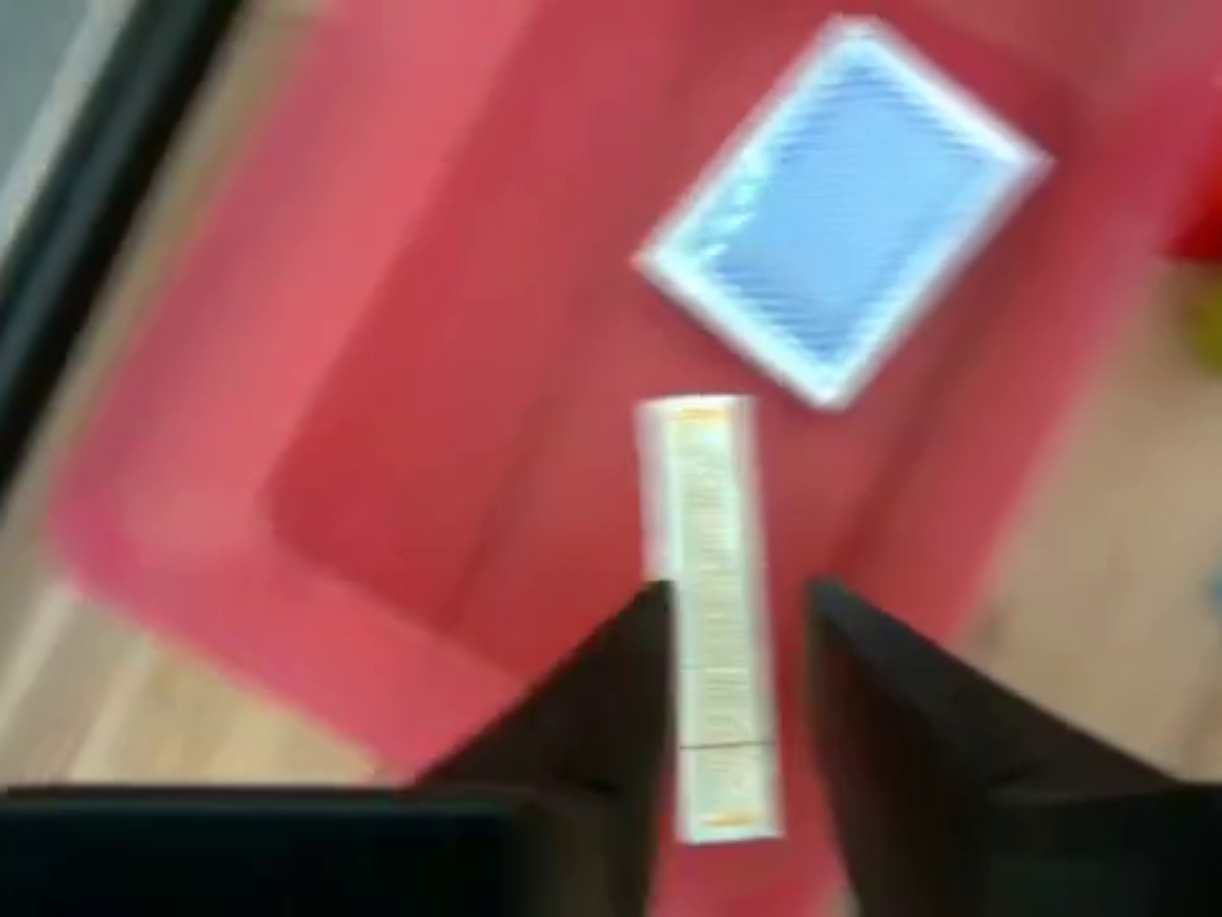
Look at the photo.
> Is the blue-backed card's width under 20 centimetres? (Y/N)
Y
